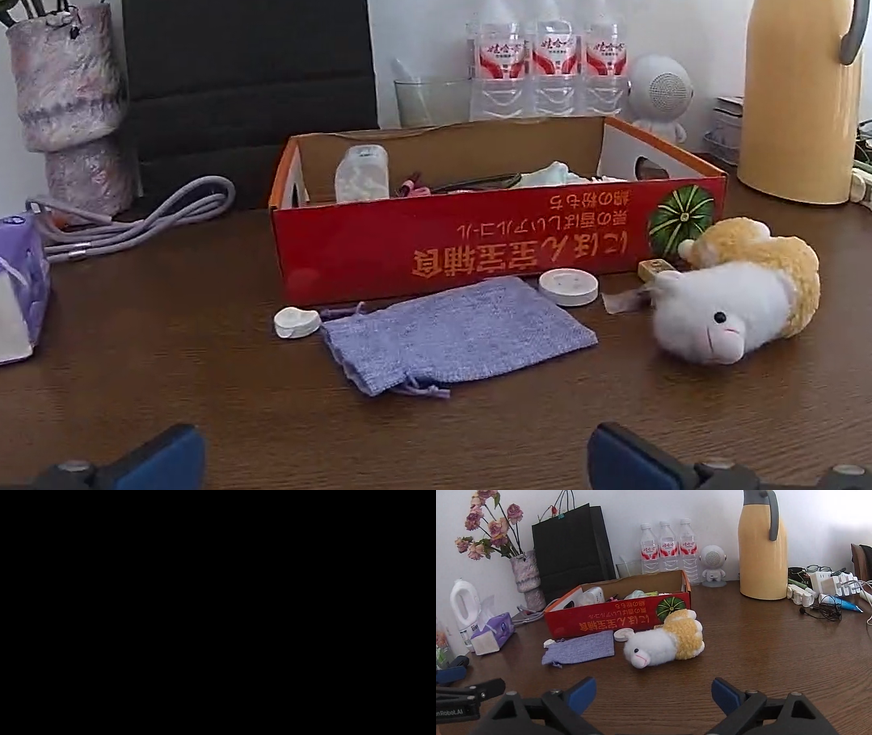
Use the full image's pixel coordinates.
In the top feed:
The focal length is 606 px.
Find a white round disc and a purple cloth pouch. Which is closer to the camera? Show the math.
White round disc: at (567, 286), depth ≈ 39.0 cm
Purple cloth pouch: at (456, 339), depth ≈ 34.3 cm
Depths: 34.3 < 39.0
Closer: purple cloth pouch
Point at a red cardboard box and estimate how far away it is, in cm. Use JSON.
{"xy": [496, 239], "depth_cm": 39.9}
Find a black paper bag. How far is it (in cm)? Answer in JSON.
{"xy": [247, 37], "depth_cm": 54.9}
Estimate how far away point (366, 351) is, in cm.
32.9
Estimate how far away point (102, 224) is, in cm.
56.0
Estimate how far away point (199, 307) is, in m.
0.42
